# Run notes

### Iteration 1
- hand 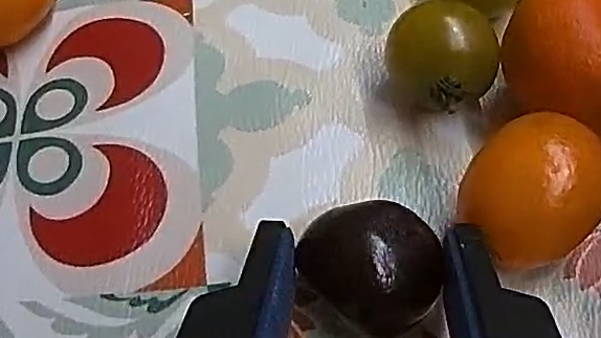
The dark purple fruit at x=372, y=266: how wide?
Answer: ~2.8 cm.

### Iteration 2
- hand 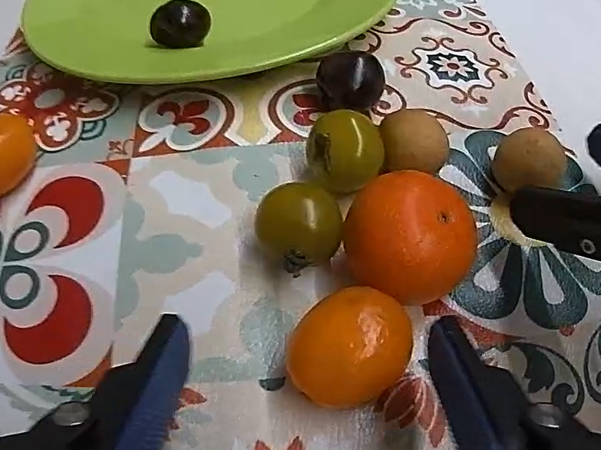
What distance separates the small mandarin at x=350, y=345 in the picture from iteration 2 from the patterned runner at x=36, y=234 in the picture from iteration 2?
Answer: ~12.5 cm.
